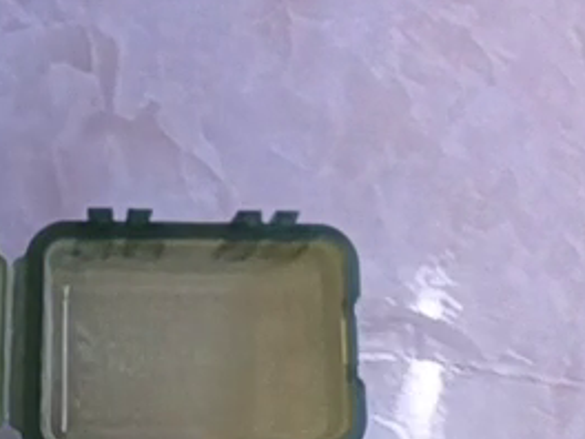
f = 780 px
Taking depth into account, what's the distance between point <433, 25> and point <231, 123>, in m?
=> 0.071 m.
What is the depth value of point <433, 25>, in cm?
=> 21.8 cm.
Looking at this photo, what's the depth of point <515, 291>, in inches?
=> 7.5 in.
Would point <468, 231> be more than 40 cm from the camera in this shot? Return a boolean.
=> False
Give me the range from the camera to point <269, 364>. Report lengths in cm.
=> 8.8 cm.
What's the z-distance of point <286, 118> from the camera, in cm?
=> 19.2 cm.
